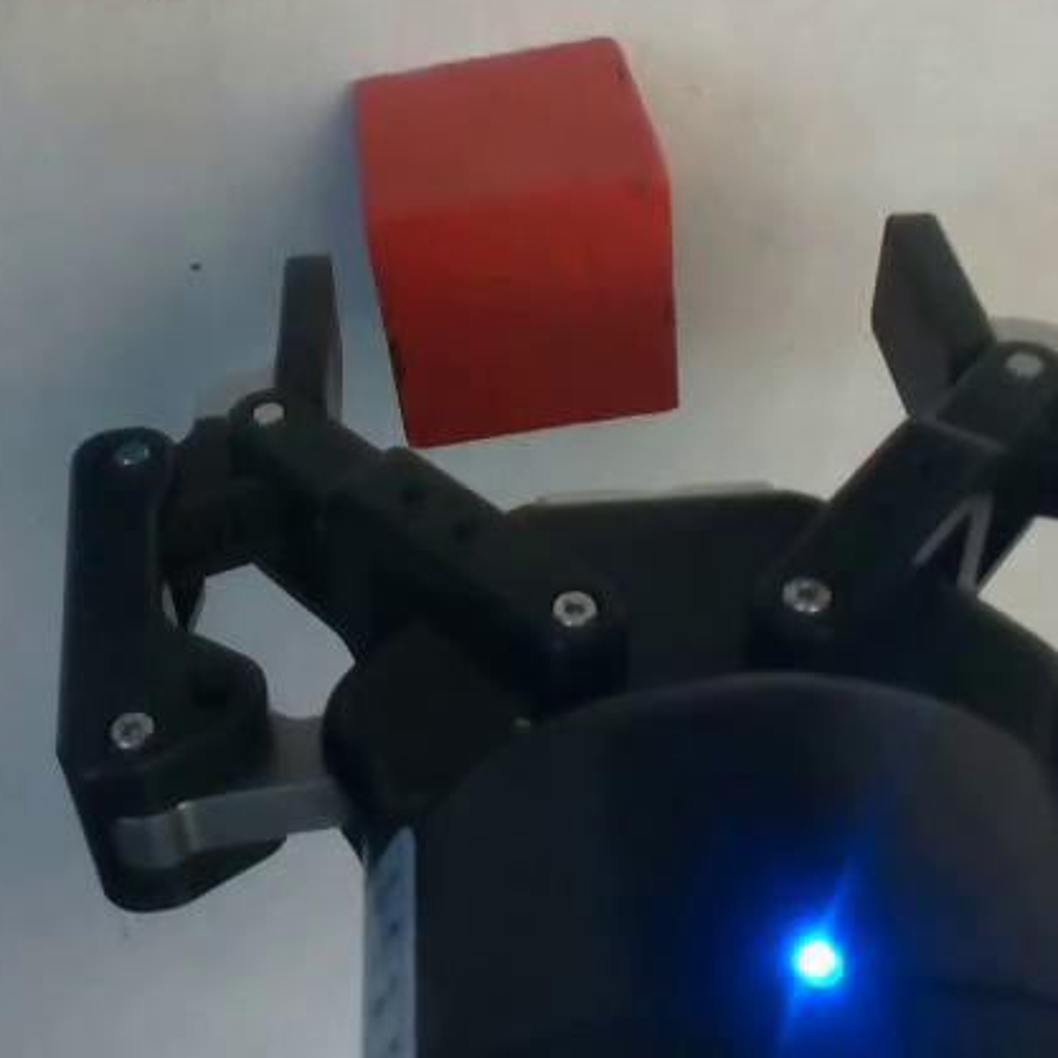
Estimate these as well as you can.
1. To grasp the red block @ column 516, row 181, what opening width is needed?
About 4.7 cm
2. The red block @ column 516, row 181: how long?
About 6.7 cm
